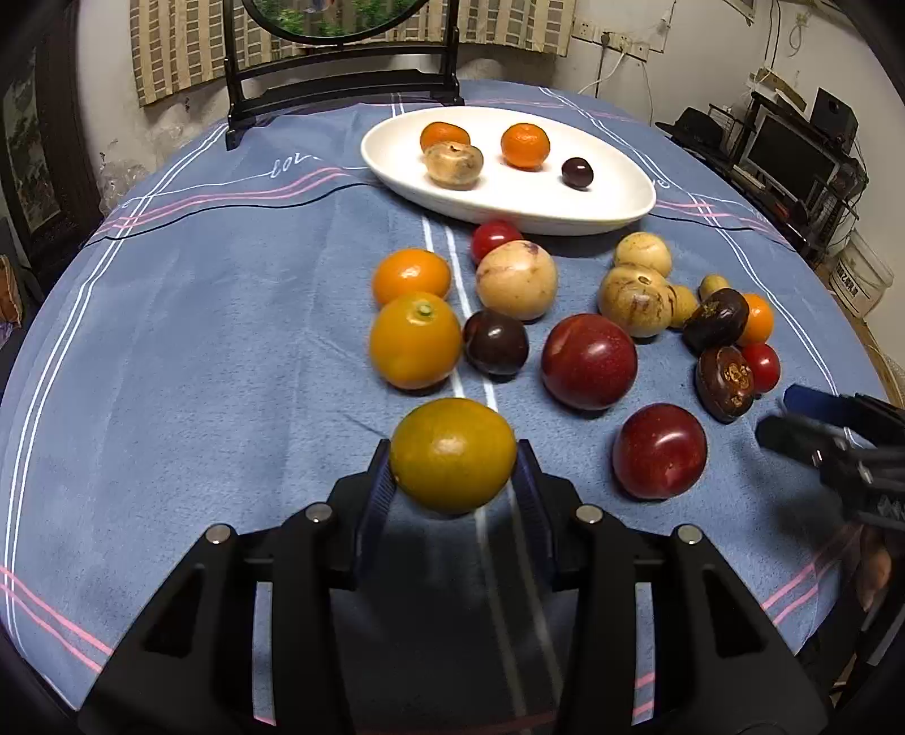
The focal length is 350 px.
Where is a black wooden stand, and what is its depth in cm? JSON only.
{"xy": [340, 85], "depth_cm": 39.5}
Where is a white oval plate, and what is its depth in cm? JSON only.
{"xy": [611, 195], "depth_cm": 26.6}
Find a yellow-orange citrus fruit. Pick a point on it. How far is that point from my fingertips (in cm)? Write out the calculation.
Where the fingertips would meet: at (451, 449), depth ≈ 13.1 cm
Yellow-orange citrus fruit: at (453, 455), depth ≈ 9.6 cm
Forward = object depth - fingertip depth = 9.6 - 13.1 = -3.5 cm
Right of the fingertips ≈ 0.0 cm
Down from the fingertips ≈ -0.7 cm
Straight-line distance = √(forward² + right² + down²) = √((-3.5)² + 0.0² + (-0.7)²) = 3.6 cm
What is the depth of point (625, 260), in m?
0.192
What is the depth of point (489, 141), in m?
0.320
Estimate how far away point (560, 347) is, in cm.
13.2
